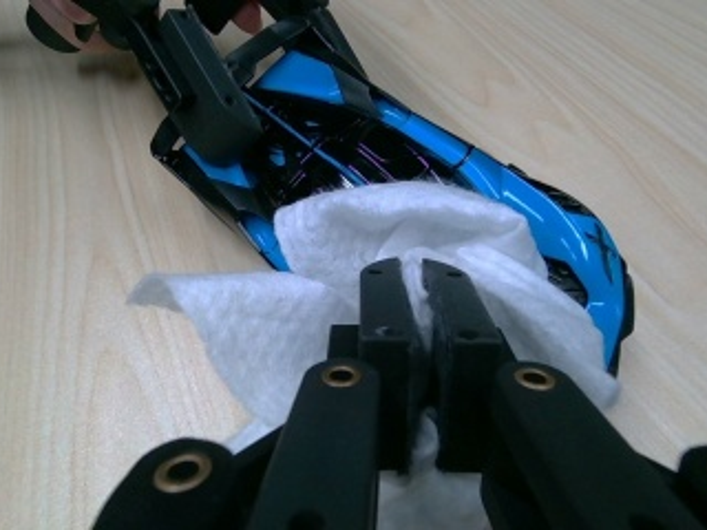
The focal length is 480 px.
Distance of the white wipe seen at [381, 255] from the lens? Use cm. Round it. approximately 10 centimetres
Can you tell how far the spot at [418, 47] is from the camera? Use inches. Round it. approximately 10 inches
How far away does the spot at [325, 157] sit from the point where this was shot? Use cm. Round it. approximately 15 centimetres
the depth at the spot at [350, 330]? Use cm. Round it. approximately 9 centimetres
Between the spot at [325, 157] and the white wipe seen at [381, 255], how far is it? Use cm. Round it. approximately 6 centimetres
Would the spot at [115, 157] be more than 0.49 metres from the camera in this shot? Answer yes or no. no
